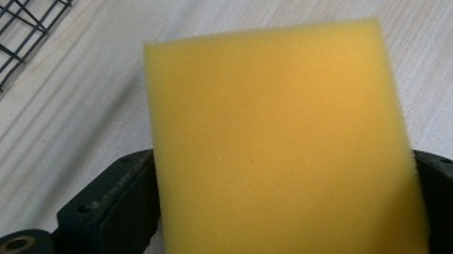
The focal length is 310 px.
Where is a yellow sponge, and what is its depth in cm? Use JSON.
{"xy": [293, 223], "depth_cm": 7.6}
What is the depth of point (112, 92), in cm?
11.3
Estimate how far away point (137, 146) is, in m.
0.11
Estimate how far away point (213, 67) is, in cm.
8.4
